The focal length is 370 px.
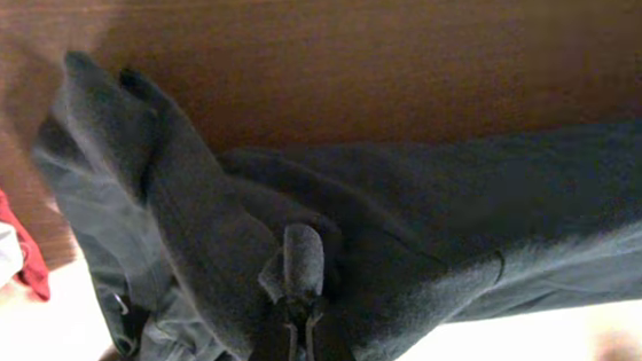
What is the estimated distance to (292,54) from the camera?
0.246 m

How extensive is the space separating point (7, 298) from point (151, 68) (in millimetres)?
210

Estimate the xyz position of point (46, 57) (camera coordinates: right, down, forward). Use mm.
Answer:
(-169, -76, 221)

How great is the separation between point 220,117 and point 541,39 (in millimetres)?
234

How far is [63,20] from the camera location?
0.707 feet

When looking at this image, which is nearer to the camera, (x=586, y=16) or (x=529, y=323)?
(x=586, y=16)

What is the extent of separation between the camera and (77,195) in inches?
9.78

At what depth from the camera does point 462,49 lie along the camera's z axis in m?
0.264

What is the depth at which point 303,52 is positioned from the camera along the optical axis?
24.6 cm

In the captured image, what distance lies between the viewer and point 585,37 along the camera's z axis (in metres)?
0.276

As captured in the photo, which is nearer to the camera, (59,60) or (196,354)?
(59,60)

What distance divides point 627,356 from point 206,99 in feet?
1.702

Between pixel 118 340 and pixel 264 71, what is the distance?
23.4cm

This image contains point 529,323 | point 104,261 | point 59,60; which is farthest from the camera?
point 529,323

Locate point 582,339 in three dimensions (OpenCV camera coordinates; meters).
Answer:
(0.278, 0.169, 0.400)

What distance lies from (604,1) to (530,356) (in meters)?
0.338

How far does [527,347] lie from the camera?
39.0 cm

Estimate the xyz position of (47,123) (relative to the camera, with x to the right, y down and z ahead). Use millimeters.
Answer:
(-177, -37, 232)

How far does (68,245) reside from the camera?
0.266 m

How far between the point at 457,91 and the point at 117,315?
0.307 metres

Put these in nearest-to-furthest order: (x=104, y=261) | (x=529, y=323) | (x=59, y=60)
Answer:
(x=59, y=60)
(x=104, y=261)
(x=529, y=323)

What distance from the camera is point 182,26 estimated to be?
0.228m
